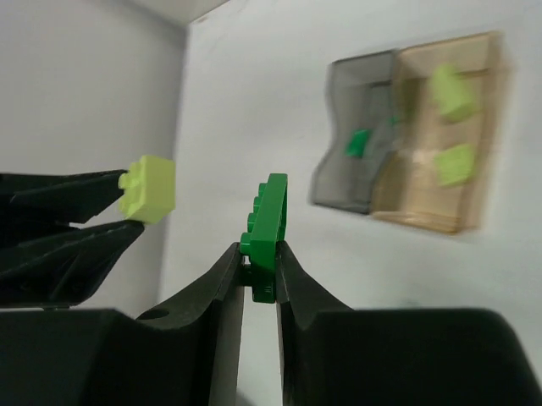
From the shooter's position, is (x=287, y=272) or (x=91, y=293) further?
(x=91, y=293)

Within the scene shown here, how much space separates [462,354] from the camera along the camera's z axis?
0.101ft

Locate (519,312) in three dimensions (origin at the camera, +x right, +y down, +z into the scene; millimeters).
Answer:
(210, 91, 281)

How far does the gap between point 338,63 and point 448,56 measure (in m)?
0.108

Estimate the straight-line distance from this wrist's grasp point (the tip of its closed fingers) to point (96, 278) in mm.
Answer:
145

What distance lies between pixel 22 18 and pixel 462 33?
2.451 feet

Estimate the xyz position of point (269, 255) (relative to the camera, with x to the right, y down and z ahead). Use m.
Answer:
(-0.001, 0.019, 0.127)

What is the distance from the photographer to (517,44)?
29.2cm

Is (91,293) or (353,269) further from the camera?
(353,269)

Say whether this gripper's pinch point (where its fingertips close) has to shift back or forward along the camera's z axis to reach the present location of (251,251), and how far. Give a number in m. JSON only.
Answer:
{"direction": "back", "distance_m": 0.022}

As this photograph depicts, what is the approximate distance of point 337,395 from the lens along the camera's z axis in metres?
0.029

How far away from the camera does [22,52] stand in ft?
2.068

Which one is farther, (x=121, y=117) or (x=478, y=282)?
(x=121, y=117)

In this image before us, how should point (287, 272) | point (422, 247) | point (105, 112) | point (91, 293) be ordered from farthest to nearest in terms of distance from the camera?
1. point (105, 112)
2. point (422, 247)
3. point (91, 293)
4. point (287, 272)

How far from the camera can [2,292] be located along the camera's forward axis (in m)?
0.195

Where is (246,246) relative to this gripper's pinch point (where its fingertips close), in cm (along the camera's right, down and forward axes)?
(-0.5, -0.3, -2.0)

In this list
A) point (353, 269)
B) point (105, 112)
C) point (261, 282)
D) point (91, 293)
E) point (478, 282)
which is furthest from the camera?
point (105, 112)

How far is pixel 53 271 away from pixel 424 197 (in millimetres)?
330

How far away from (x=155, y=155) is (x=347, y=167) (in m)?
0.573

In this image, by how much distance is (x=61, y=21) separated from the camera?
665 mm

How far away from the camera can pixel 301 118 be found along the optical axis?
1.586 ft

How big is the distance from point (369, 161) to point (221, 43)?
17.02 inches

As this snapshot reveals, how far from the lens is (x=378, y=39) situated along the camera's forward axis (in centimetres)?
39.6

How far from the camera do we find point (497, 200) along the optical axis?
0.976ft

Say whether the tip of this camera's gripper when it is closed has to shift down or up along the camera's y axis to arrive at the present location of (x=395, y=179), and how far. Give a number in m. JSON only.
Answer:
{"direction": "up", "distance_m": 0.045}

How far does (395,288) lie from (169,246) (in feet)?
1.819

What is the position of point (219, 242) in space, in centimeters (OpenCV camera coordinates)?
(-9.8, 6.8, 62.2)
